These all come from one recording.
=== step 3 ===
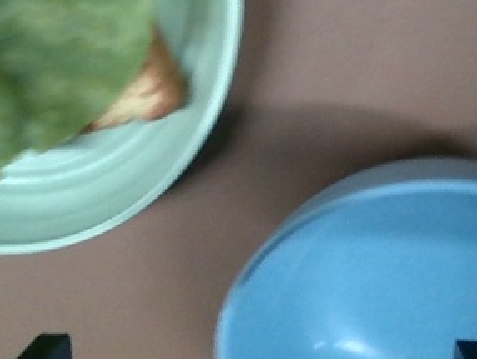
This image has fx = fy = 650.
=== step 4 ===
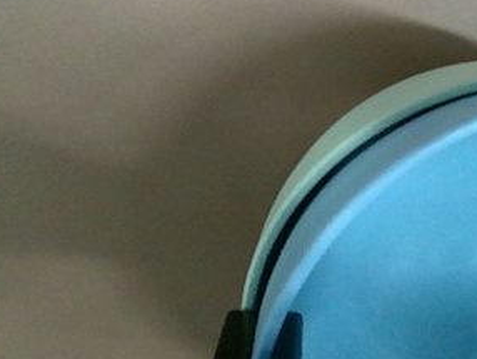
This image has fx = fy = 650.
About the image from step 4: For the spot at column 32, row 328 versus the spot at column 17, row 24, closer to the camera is the spot at column 17, row 24.
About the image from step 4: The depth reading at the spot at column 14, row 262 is 0.217 meters.
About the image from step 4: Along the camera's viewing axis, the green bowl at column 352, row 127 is 0.136 meters out.
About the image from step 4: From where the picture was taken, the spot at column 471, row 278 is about 0.162 meters away.
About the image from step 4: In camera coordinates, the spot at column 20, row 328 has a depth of 0.230 meters.
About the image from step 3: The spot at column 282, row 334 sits 0.224 meters from the camera.
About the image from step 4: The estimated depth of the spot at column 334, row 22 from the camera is 0.180 meters.
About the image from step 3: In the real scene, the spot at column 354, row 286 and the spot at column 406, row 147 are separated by 0.053 meters, point to point.
